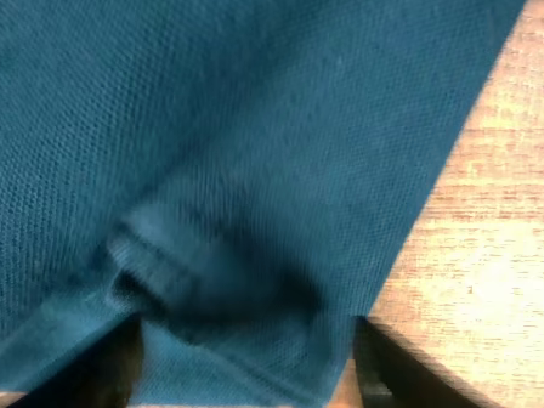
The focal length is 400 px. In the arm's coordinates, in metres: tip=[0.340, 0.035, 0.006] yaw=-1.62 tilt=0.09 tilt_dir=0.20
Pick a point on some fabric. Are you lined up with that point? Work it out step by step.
Fabric: pixel (152, 209)
Where the gripper would land: (248, 294)
Gap right in the image ≈ -0.025 m
Gap up in the image ≈ 0.025 m
Image right, in the arm's axes = (cos(yaw), sin(yaw)) = (cos(-1.62), sin(-1.62)) = (-0.049, -0.999)
Image up, in the arm's axes = (-sin(yaw), cos(yaw)) = (0.999, -0.049)
Move = gap right · image right + gap up · image up = -0.025 · (-0.049, -0.999) + 0.025 · (0.999, -0.049) = (0.026, 0.024) m
Goal = tip + move = (0.340, 0.035) + (0.026, 0.024) = (0.366, 0.059) m
Length of the move = √(0.026² + 0.024²) = 0.035 m
Lined up (within 0.02 m)? 0.035 ≥ 0.02, so no
